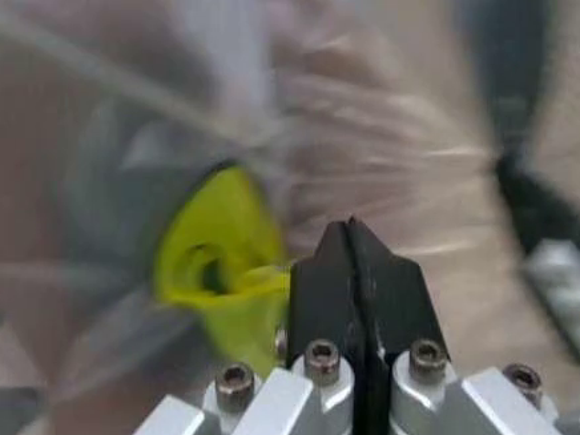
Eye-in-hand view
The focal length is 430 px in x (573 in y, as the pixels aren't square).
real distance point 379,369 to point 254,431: 3.4 centimetres
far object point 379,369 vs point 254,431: point 379,369
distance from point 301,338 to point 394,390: 2.2 centimetres
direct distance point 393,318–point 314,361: 2.4 centimetres
